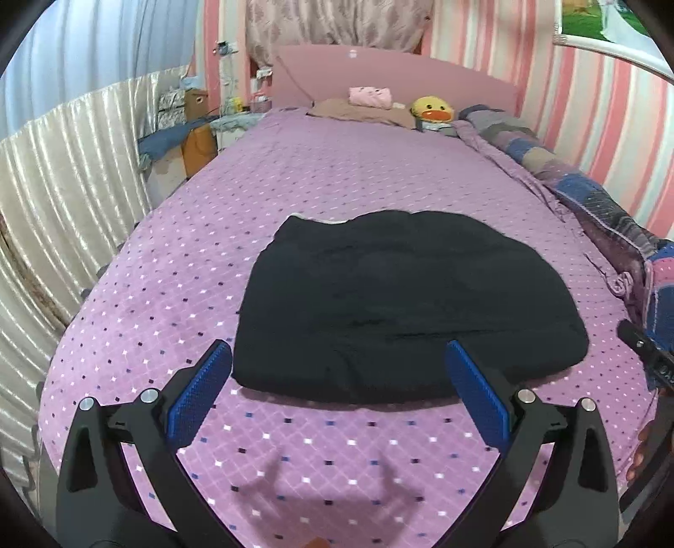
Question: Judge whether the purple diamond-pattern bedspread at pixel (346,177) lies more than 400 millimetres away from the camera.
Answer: Yes

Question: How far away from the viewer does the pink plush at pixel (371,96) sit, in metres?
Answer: 1.481 metres

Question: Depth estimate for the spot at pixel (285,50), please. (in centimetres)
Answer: 139.5 centimetres

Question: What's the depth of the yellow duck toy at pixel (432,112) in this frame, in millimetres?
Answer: 1484 millimetres

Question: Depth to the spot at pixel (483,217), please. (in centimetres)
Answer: 75.2 centimetres

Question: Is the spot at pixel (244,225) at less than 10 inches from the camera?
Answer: No

